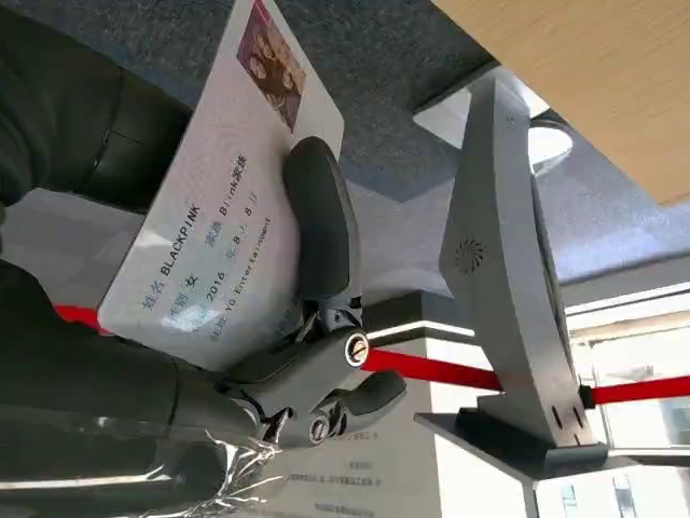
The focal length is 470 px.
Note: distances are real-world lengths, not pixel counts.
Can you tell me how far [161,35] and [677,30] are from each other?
49.45 inches

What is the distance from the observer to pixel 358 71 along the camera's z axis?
133.4 centimetres

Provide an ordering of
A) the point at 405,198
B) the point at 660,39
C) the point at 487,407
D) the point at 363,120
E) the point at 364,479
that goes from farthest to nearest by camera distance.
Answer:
1. the point at 364,479
2. the point at 405,198
3. the point at 363,120
4. the point at 487,407
5. the point at 660,39

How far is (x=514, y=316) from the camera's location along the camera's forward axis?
1.092m

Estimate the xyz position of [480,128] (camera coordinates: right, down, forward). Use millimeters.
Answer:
(372, -359, 1303)

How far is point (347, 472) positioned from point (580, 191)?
2364 mm

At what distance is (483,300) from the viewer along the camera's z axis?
1.162 meters

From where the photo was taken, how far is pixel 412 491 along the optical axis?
2.871 m

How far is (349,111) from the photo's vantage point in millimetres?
1490

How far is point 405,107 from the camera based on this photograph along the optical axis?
1482 millimetres

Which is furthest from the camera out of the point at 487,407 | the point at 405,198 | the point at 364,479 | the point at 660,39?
the point at 364,479

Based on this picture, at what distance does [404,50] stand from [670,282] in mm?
2489

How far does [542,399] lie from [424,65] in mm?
923

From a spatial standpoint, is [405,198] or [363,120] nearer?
[363,120]

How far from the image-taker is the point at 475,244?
1.220 meters

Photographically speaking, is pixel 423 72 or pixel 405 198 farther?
pixel 405 198

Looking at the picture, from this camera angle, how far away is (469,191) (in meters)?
1.281

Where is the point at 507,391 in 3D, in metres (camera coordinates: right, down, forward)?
(0.367, 0.300, 1.069)

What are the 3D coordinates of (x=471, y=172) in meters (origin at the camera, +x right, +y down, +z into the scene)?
(0.343, -0.237, 1.287)

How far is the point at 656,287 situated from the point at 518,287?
229.8 centimetres

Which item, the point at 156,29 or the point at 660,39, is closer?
the point at 660,39

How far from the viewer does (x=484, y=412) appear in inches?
43.39

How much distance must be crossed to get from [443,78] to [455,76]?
3.4 cm
